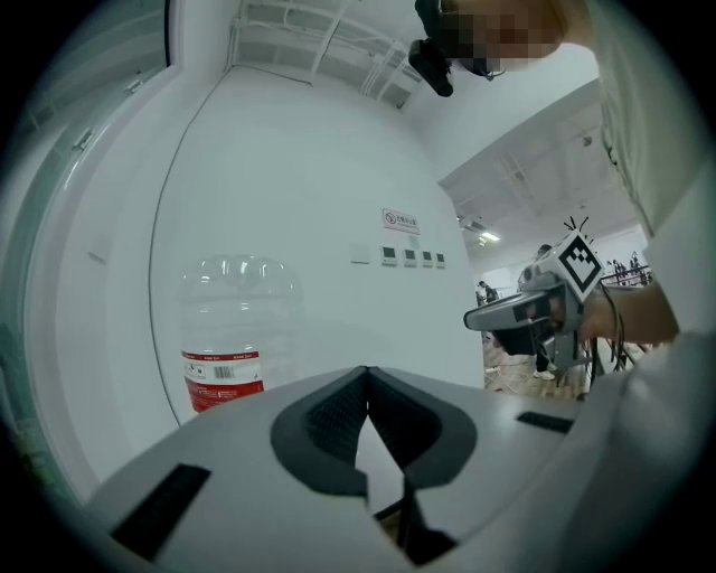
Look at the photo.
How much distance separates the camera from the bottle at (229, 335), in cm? 19.4 centimeters
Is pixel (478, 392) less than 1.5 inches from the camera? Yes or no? No
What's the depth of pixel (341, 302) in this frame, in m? 0.631 meters
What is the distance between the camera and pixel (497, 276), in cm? 497.4 centimeters
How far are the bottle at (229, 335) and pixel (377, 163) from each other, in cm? 112.9 centimeters
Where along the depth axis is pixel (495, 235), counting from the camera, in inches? 164.6 inches
